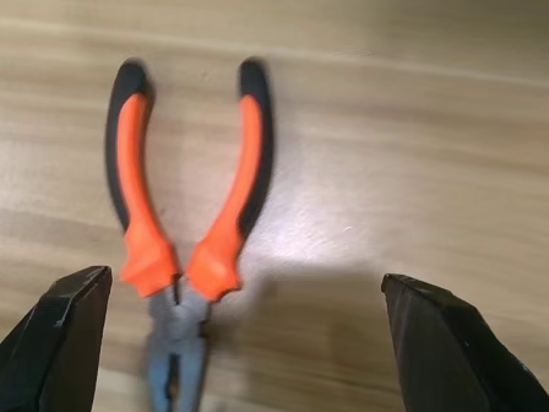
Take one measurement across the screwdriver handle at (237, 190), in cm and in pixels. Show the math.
True span: about 8.7 cm
Opposite edges: (209, 299), (266, 79)
Span in pixels = sqrt((266 - 209)^2 + (299 - 79)^2) = 227 px
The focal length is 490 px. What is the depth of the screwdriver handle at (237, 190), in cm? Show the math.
Distance = focal length * true span / span in pixels = 490 * 8.7 / 227 = 18.8 cm
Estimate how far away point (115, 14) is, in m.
0.208
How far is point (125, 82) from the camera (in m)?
0.194
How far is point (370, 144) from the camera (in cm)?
18.3
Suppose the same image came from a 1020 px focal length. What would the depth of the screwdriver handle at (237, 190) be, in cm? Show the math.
Distance = focal length * true span / span in pixels = 1020 * 8.7 / 227 = 39.1 cm
